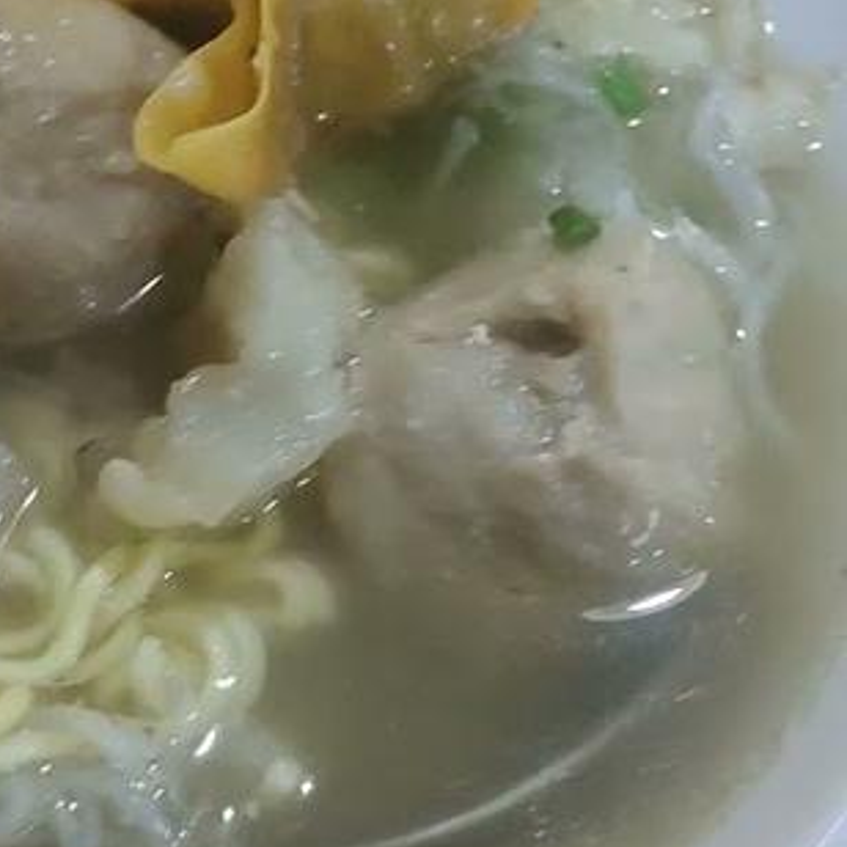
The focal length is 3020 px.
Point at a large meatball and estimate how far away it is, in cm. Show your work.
Pixel: (545, 422)
Edge pixels: (331, 510), (727, 345)
Apparent span = √((727 − 331)² + (510 − 345)²) = 429 px
Actual span ≈ 4.6 cm
Distance = focal length × actual span / apparent span = 3020 × 4.6 / 429 = 32.4 cm
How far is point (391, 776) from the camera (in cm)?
32.4
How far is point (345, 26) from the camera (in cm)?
35.0
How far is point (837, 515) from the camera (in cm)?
33.6
